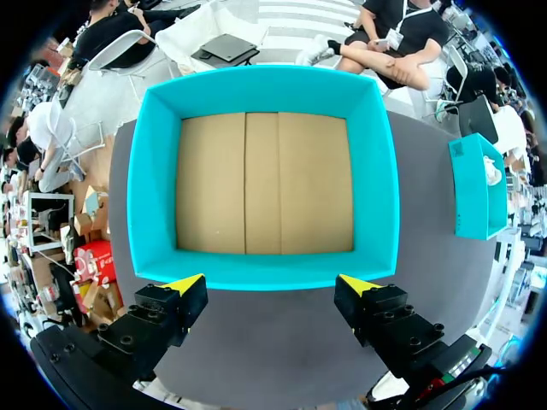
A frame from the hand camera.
camera-to-point 308,102 distance: 29.1 cm
depth to point 197,80: 21.0 cm
depth to point 320,190: 33.4 cm
depth reading for point 349,337: 34.1 cm
far object point 397,102 vs point 301,324: point 397,102
point 164,111 depth (from camera): 25.9 cm
